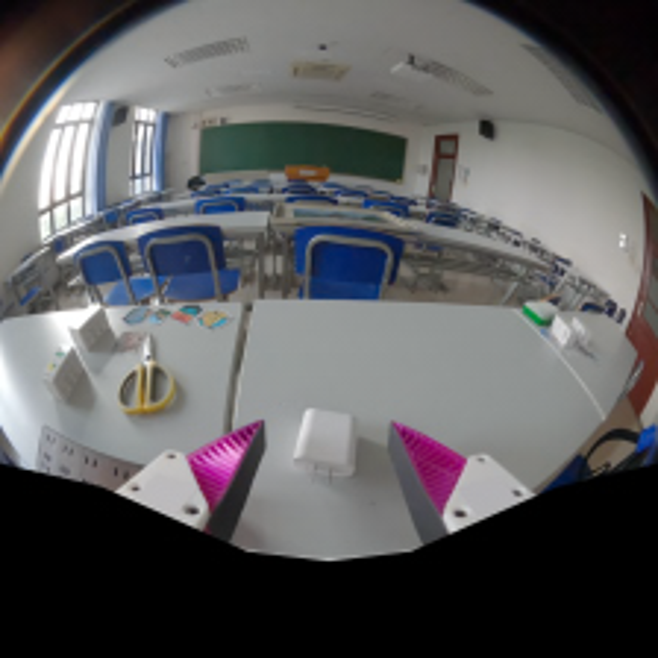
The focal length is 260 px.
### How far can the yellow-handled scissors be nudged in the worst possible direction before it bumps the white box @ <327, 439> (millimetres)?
149

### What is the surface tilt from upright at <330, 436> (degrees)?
86

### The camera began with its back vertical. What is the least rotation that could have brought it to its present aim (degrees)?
35

